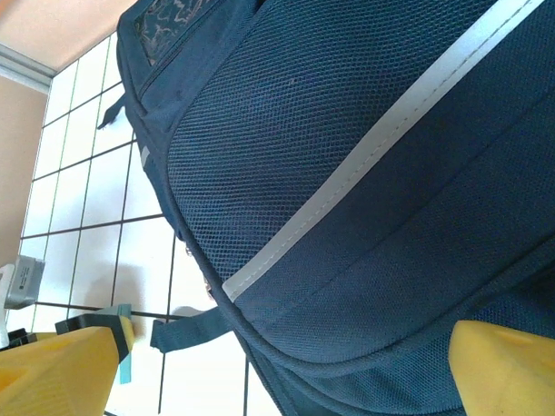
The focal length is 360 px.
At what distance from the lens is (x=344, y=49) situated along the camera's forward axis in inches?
5.63

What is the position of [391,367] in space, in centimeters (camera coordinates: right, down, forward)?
(4.1, 5.8, 13.0)

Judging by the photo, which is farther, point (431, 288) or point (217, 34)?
point (217, 34)

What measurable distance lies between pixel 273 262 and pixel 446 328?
0.215 ft

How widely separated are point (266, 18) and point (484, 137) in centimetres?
11.6

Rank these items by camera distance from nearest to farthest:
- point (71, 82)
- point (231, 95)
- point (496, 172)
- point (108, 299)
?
point (496, 172) < point (231, 95) < point (108, 299) < point (71, 82)

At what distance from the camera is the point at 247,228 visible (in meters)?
0.158

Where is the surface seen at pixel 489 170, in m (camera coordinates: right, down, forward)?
(0.064, -0.011, 0.109)

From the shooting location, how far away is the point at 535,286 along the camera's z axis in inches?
4.28

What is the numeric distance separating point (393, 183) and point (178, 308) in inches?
10.34

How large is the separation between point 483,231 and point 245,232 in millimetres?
91

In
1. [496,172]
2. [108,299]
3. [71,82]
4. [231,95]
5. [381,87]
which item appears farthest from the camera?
[71,82]

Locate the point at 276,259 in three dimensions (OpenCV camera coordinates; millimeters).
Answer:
(0, 21, 144)

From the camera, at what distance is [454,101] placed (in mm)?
116

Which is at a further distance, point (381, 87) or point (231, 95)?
point (231, 95)

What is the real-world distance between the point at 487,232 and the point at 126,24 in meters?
0.327

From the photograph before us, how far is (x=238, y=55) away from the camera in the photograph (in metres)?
0.179

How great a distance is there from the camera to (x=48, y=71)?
679 mm

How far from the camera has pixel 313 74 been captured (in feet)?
0.487

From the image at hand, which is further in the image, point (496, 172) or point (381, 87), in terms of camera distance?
point (381, 87)

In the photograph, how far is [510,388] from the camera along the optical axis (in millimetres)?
70

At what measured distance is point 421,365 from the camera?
12.4 centimetres

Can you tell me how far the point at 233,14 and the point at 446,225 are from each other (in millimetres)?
161
